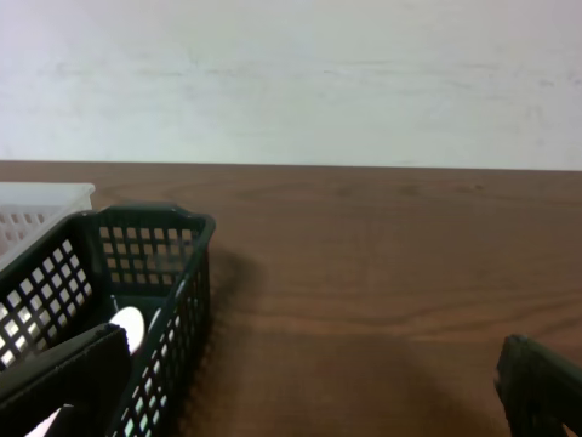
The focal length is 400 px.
How far should the hand move laterally to line up with the black basket at x=121, y=256?
Options: left 16.2cm | right 16.2cm
Answer:
left 16.2cm
Would the hand remain short of the black basket at x=121, y=256 following a 40cm forward move along its axis?
Options: Yes | No
Answer:
No
